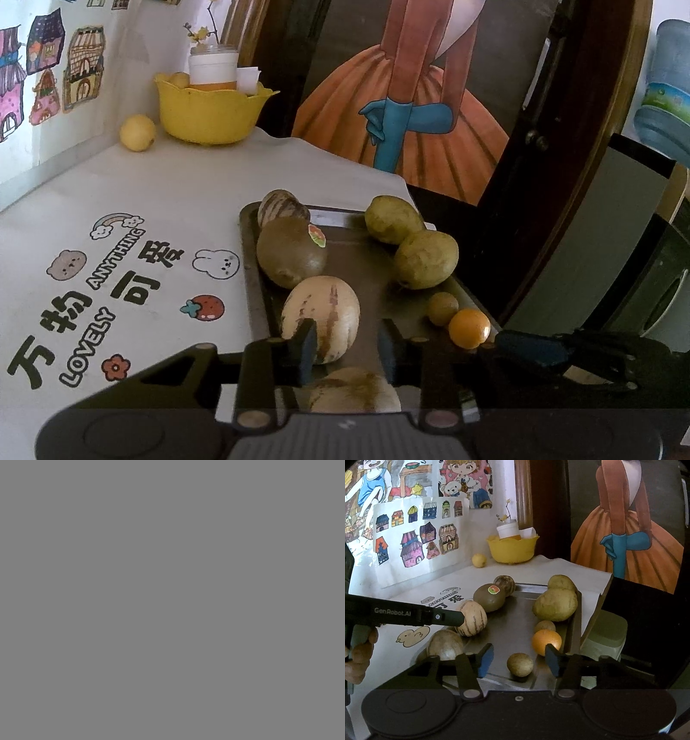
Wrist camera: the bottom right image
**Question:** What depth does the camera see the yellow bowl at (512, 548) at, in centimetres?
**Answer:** The depth is 53.1 centimetres.

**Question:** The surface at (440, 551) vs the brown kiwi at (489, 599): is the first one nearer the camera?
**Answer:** no

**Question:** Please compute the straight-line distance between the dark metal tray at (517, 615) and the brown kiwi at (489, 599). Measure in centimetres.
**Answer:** The distance is about 5.8 centimetres.

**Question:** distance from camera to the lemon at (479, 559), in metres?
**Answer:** The depth is 0.564 metres.

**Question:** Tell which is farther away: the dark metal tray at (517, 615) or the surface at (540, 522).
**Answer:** The surface at (540, 522), I'd say.

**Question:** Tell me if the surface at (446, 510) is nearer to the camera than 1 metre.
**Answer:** yes

